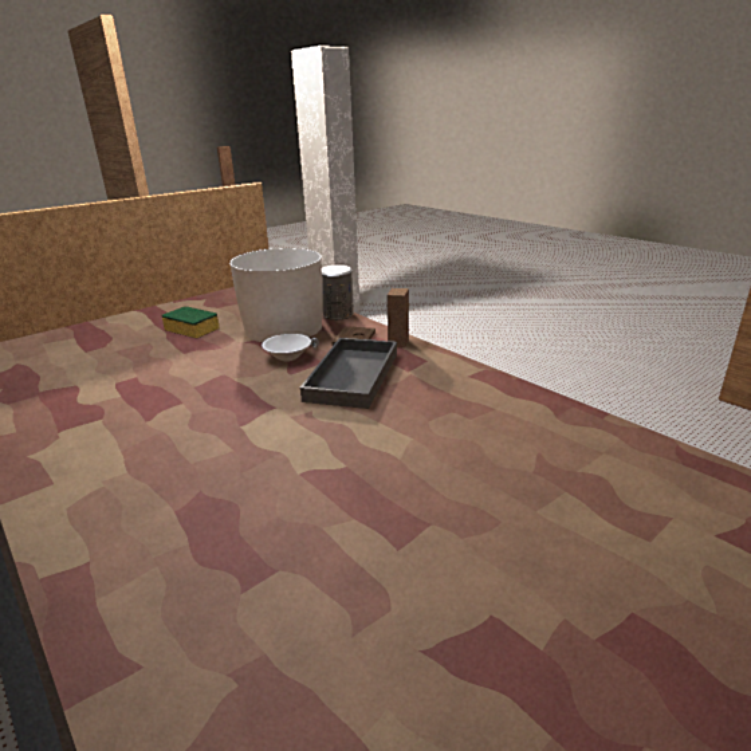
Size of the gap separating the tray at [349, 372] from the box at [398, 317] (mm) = 33 mm
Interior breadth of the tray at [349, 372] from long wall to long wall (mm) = 108 mm
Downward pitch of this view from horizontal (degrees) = 26 degrees
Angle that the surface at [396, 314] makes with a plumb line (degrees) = 0 degrees
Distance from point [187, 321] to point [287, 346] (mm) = 247 mm
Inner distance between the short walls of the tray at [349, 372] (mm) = 208 mm
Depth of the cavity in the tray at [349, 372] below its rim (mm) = 24 mm
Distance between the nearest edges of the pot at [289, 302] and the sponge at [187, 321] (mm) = 57 mm
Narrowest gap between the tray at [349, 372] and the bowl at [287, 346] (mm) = 45 mm
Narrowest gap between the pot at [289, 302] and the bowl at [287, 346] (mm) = 26 mm
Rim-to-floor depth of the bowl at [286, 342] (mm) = 26 mm
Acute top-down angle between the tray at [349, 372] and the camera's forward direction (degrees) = 15 degrees
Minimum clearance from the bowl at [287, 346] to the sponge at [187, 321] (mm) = 191 mm
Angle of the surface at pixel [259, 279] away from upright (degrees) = 1 degree
